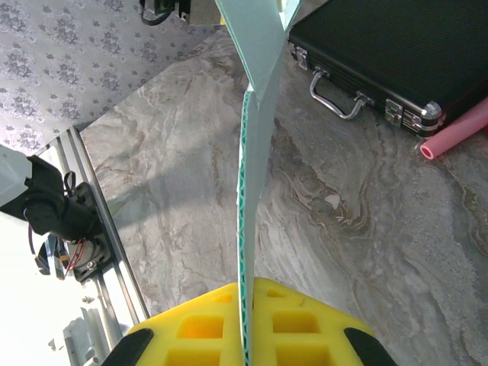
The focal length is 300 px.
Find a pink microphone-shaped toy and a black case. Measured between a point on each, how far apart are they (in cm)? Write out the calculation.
Pink microphone-shaped toy: pixel (473, 120), depth ~ 36.0 cm
Black case: pixel (410, 57), depth ~ 39.1 cm
Gap across the image ~ 10.8 cm
Depth gap = 39.1 - 36.0 = 3.1 cm
Straight-line distance = sqrt(gap across the image**2 + depth gap**2) = sqrt(10.8**2 + 3.1**2) = 11.2 cm
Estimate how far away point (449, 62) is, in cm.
36.6
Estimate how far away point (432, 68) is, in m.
0.371
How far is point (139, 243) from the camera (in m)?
0.470
